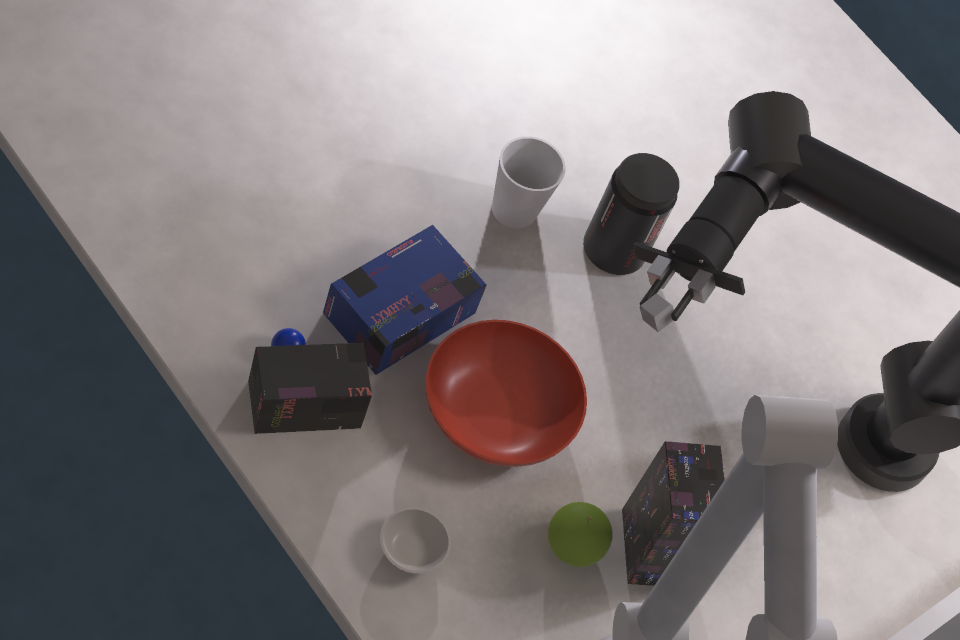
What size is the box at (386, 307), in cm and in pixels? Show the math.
Real size ≈ 16.8 cm
Endpoints: (343, 335), (464, 260)
Size in pixels = sqrt((464 - 343)^2 + (335 - 260)^2) = 142 px
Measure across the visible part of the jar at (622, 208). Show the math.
Real size ≈ 8.1 cm
Endpoints: (601, 198), (661, 228)
Size in pixels = sqrt((661 - 601)^2 + (228 - 198)^2) = 67 px
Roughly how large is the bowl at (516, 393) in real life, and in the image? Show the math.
Real size ≈ 18.4 cm
Endpoints: (426, 393), (585, 393)
Size in pixels = 585 - 426 = 159 px
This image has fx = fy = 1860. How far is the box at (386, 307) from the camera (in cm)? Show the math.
Depth = focal length * real size / size in pixels = 1860 * 16.8 / 142 = 220.1 cm
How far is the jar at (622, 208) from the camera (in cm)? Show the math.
Depth = focal length * real size / size in pixels = 1860 * 8.1 / 67 = 224.9 cm
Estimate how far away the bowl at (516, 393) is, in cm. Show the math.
Depth = focal length * real size / size in pixels = 1860 * 18.4 / 159 = 215.2 cm
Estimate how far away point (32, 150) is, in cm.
221.0
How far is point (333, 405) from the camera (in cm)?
204.9
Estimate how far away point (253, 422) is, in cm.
208.0
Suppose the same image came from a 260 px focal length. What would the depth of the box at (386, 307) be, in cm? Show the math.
Depth = focal length * real size / size in pixels = 260 * 16.8 / 142 = 30.8 cm
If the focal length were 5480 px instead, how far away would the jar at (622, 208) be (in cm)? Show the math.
Depth = focal length * real size / size in pixels = 5480 * 8.1 / 67 = 662.5 cm
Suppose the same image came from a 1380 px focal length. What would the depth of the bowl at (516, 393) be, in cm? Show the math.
Depth = focal length * real size / size in pixels = 1380 * 18.4 / 159 = 159.7 cm
